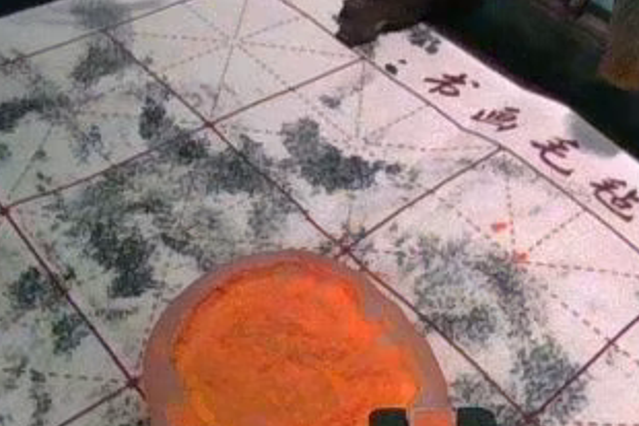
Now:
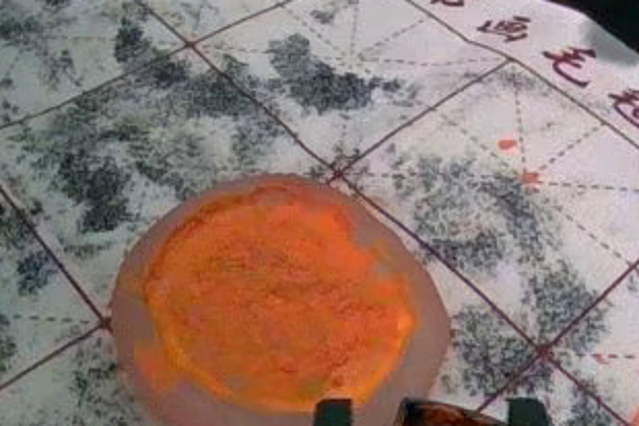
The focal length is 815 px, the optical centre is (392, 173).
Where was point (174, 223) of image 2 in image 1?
[200, 292]
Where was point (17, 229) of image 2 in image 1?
[51, 293]
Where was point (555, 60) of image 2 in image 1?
[542, 149]
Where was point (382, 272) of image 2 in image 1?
[387, 342]
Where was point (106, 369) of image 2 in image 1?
[134, 425]
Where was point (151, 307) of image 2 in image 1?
[179, 369]
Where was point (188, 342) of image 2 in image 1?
[213, 402]
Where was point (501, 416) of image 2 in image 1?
out of view
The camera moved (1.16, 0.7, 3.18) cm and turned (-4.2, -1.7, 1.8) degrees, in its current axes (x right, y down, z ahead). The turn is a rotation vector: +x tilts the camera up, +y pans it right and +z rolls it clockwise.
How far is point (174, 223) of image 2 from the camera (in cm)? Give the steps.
Match in image 1: (200, 292)
Lens distortion: small
Without the rotation = (200, 292) rotated by (4.2, 1.7, -1.8) degrees = (230, 236)
Shift in x = 230 - 174 = 56 px
Pixels from centre = 230 - 392 = -162 px
Depth = (focal length * move right - pixels from centre * move ahead) / shift = (815 * 1.16 - (-162) * 3.18) / 56 = (945.4 - (-515.16)) / 56 = 1460.56 / 56 = 26.1 cm
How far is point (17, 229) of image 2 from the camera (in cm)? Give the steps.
Match in image 1: (51, 293)
Lens distortion: small
Without the rotation = (51, 293) rotated by (4.2, 1.7, -1.8) degrees = (85, 241)
Shift in x = 85 - 17 = 68 px
Pixels from centre = 85 - 392 = -307 px
Depth = (focal length * move right - pixels from centre * move ahead) / shift = (815 * 1.16 - (-307) * 3.18) / 68 = (945.4 - (-976.26)) / 68 = 1921.66 / 68 = 28.3 cm
